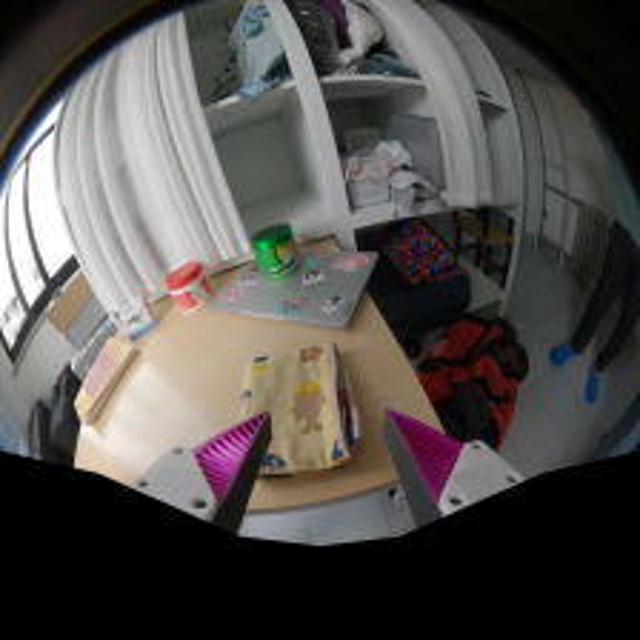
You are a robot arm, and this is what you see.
Q: Guess how far the spot at pixel (410, 450) is from the lens. Tell me briefly.
A: 0.100 metres or so.
Q: From the camera's point of view, is the spot at pixel (364, 330) or the spot at pixel (250, 250) farther away? Answer in a sentence.
A: That would be the spot at pixel (250, 250).
Q: Need the closer of the spot at pixel (178, 327) and the spot at pixel (275, 415) to the camera. Answer in a sentence.
A: The spot at pixel (275, 415) is nearer the lens.
Q: Which is nearer to the camera, would you say: the spot at pixel (201, 252) or the spot at pixel (284, 421)? Tell me briefly.
A: the spot at pixel (284, 421)
